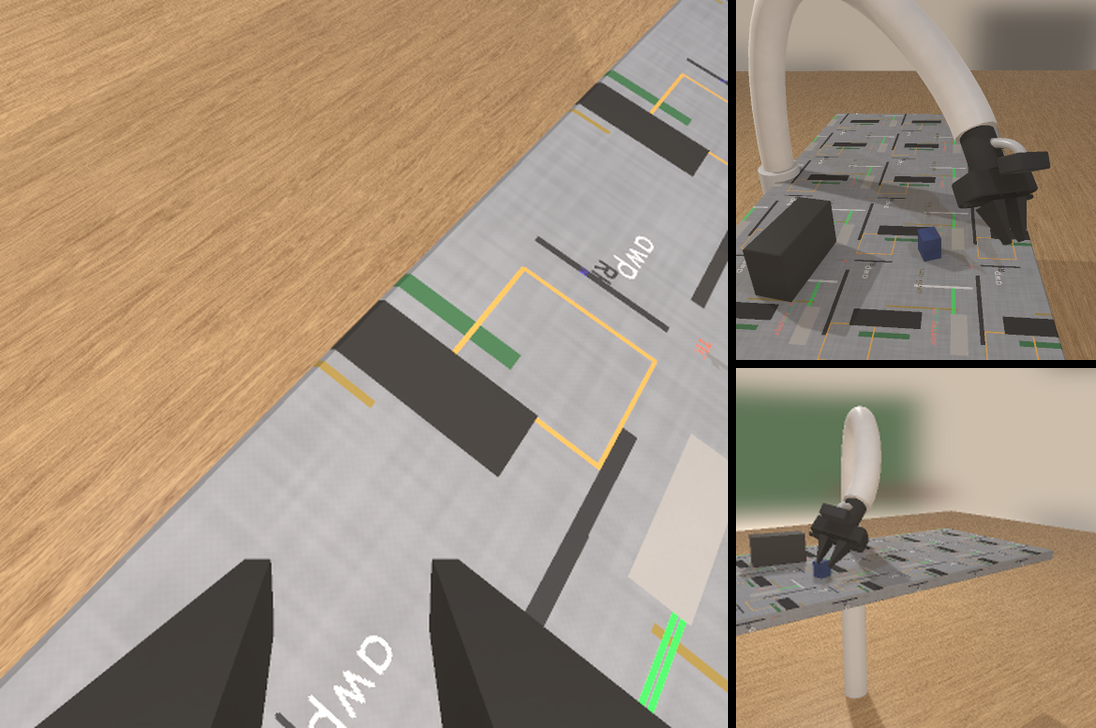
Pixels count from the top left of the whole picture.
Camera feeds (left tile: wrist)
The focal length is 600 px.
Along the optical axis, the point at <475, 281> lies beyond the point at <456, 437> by 3.4 cm.
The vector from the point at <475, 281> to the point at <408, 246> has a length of 87.2 cm.
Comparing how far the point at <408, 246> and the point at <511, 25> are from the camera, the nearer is the point at <408, 246>.
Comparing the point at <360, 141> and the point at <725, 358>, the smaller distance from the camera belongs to the point at <725, 358>.
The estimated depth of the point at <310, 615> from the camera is 14.9 cm.
